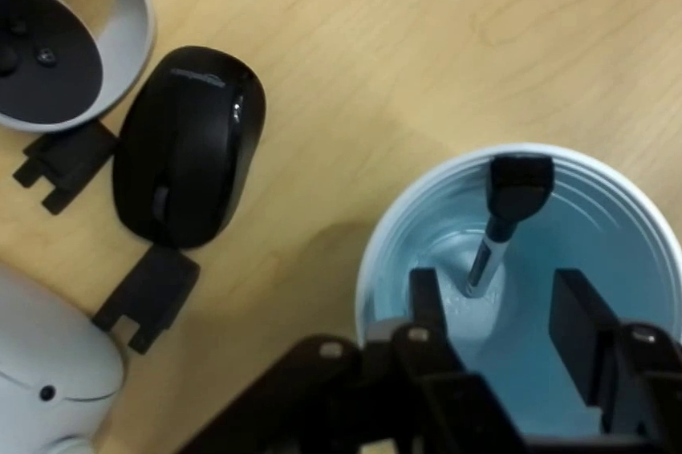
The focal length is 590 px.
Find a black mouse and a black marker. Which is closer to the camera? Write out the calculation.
Black mouse: pixel (194, 120), depth ≈ 26.5 cm
Black marker: pixel (519, 186), depth ≈ 17.1 cm
Depths: 17.1 < 26.5
Closer: black marker
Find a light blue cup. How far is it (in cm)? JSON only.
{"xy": [597, 233], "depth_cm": 19.7}
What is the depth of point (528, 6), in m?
0.300
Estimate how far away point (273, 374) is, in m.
0.111
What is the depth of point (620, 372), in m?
0.122
